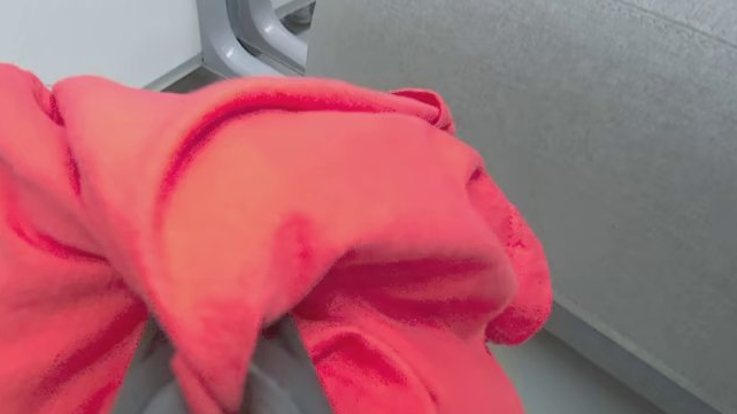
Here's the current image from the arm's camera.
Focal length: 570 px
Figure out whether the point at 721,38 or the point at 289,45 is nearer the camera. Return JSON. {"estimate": "point at 721,38"}
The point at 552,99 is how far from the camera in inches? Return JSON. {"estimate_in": 15.8}
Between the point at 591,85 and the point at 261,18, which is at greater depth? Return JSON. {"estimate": "point at 261,18"}
